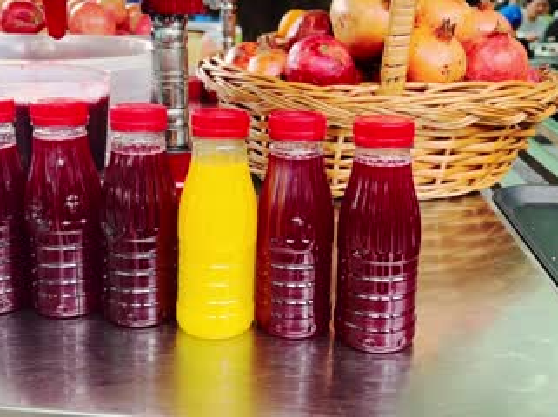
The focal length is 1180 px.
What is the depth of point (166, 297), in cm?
84.9
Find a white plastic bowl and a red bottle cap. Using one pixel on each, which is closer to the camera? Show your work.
White plastic bowl: pixel (26, 52), depth ≈ 128.7 cm
Red bottle cap: pixel (385, 132), depth ≈ 78.3 cm
Compare the depths: 78.3 < 128.7
Answer: red bottle cap
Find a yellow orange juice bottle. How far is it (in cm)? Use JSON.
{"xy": [218, 228], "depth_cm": 80.7}
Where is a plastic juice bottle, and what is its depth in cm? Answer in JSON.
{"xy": [378, 240], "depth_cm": 79.6}
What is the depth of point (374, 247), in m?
0.798
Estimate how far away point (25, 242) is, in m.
0.855
